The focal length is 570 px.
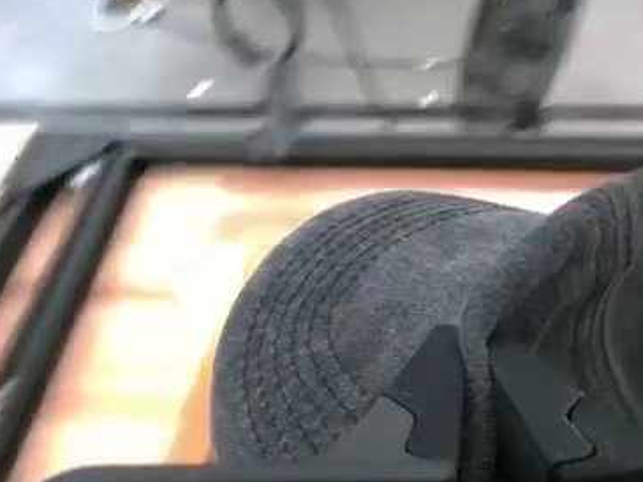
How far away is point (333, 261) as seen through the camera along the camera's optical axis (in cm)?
14.0

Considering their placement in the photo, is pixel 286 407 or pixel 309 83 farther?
pixel 309 83

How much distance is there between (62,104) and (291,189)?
175.2 centimetres

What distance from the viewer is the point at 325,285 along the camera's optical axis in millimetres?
134

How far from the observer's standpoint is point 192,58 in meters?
1.989

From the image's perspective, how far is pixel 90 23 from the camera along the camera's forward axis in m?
2.200

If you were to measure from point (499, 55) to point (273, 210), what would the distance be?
3.756 feet

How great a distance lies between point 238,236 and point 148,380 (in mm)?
106

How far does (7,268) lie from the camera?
38.6cm

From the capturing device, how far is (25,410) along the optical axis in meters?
0.324

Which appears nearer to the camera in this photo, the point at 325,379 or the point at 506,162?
the point at 325,379

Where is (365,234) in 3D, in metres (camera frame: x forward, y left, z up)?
(0.144, -0.012, 0.001)

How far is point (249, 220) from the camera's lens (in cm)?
39.3

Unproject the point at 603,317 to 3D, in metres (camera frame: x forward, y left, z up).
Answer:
(0.113, -0.060, -0.016)

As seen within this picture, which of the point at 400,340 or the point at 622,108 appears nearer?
the point at 400,340

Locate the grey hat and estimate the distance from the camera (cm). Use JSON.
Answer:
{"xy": [589, 340], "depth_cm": 11.2}

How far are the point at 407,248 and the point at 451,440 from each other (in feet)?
0.254

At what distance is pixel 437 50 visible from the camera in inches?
72.74
